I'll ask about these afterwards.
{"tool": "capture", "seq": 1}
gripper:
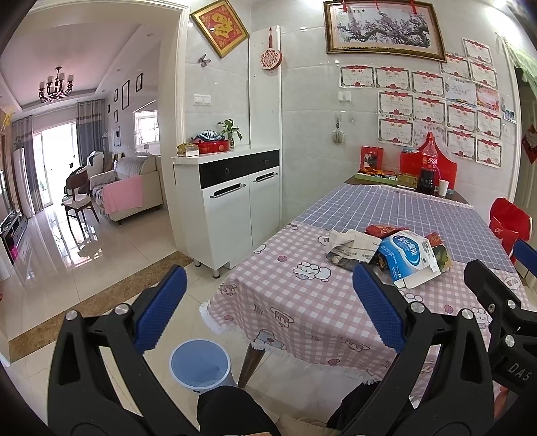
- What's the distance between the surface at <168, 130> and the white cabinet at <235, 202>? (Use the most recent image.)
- Best guess: 73.0cm.
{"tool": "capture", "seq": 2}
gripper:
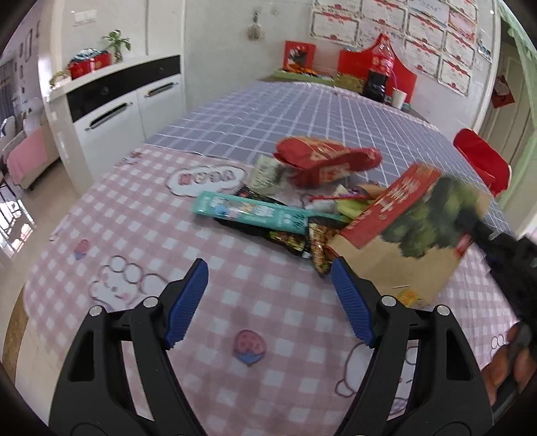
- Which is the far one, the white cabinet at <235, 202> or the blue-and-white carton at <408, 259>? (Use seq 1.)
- The more distant is the white cabinet.
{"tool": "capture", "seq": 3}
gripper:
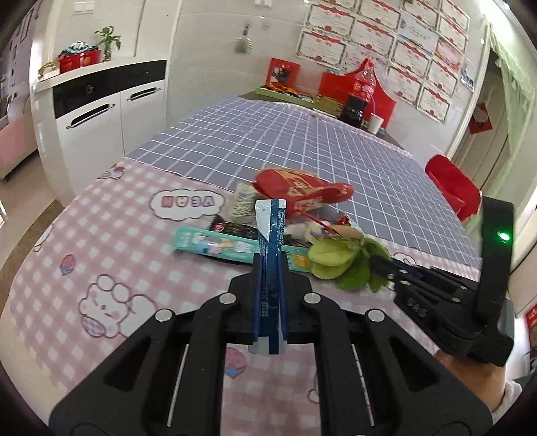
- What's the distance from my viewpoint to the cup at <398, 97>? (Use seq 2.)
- I'd say 72.1cm.
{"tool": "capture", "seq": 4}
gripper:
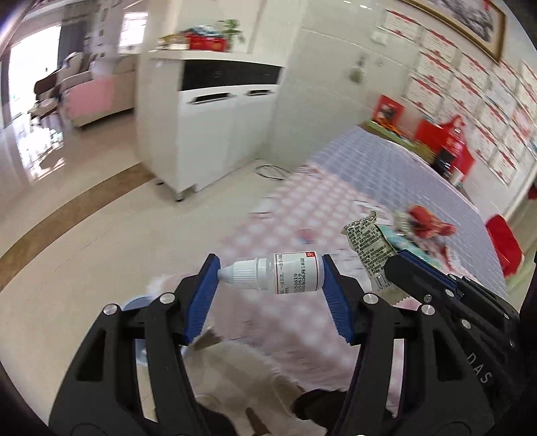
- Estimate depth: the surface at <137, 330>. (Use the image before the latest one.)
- The surface at <137, 330> sits about 5.3cm away.
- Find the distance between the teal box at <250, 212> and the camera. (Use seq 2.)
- It's 18.5cm away.
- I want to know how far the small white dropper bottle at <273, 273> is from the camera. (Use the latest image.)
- 10.5cm from the camera.
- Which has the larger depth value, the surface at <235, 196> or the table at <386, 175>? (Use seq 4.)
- The more distant is the surface at <235, 196>.
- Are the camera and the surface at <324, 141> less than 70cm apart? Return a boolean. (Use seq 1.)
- False
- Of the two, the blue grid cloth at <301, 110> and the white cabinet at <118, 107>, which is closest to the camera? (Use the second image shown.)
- Pretty sure it's the blue grid cloth.
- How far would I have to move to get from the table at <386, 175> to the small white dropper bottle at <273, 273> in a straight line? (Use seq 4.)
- Somewhere around 53.6cm.
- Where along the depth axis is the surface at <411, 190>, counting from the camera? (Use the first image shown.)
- 101.5cm from the camera.
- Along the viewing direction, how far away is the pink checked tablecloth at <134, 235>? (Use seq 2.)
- Around 17.0cm.
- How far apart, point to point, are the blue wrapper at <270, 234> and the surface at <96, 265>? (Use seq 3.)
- roughly 17.9cm
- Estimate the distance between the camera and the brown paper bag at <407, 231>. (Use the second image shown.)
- Roughly 12.4cm from the viewpoint.
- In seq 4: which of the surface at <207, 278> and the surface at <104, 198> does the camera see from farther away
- That would be the surface at <104, 198>.
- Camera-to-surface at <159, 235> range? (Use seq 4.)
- 98.7cm from the camera.
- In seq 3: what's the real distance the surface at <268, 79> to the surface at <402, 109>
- ~85.5cm
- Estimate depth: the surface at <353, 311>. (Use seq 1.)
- It's roughly 31.1cm from the lens.
